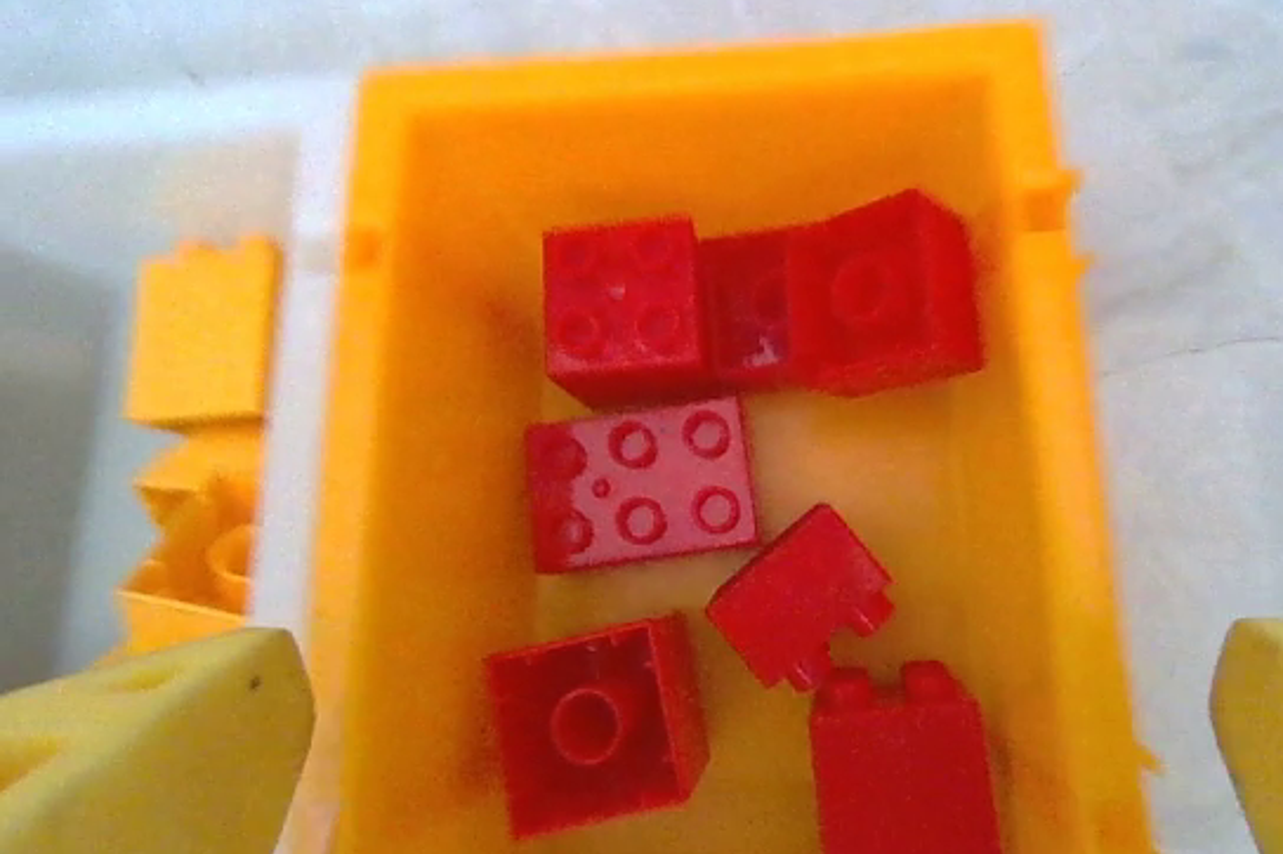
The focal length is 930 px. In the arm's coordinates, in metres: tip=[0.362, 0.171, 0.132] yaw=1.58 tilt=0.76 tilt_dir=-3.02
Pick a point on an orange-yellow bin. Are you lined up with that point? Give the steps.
Orange-yellow bin: pixel (951, 133)
Where the gripper would land if it went straight down: (802, 640)
Gap right in the picture ≈ 0.030 m
Gap up in the picture ≈ 0.085 m
Picture right, in the arm's axes = (cos(yaw), sin(yaw)) = (cos(1.58), sin(1.58)) = (-0.009, 1.000)
Picture up, in the arm's axes = (-sin(yaw), cos(yaw)) = (-1.000, -0.009)
Move = gap right × picture right + gap up × picture up = 0.030 × (-0.009, 1.000) + 0.085 × (-1.000, -0.009) = (-0.085, 0.029) m
New position = tip + move = (0.362, 0.171) + (-0.085, 0.029) = (0.277, 0.200) m
Length of the move = √((-0.085)² + 0.029²) = 0.090 m
Lined up (within 0.02 m)? 0.090 ≥ 0.02, so no
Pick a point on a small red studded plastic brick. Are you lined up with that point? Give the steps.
Small red studded plastic brick: pixel (814, 581)
Where the gripper would land if it went straight down: (802, 640)
Gap right in the picture ≈ 0.003 m
Gap up in the picture ≈ 0.011 m
Picture right, in the arm's axes = (cos(yaw), sin(yaw)) = (cos(1.58), sin(1.58)) = (-0.009, 1.000)
Picture up, in the arm's axes = (-sin(yaw), cos(yaw)) = (-1.000, -0.009)
Move = gap right × picture right + gap up × picture up = 0.003 × (-0.009, 1.000) + 0.011 × (-1.000, -0.009) = (-0.011, 0.003) m
New position = tip + move = (0.362, 0.171) + (-0.011, 0.003) = (0.351, 0.174) m
Length of the move = √((-0.011)² + 0.003²) = 0.011 m
Lined up (within 0.02 m)? 0.011 < 0.02, so yes
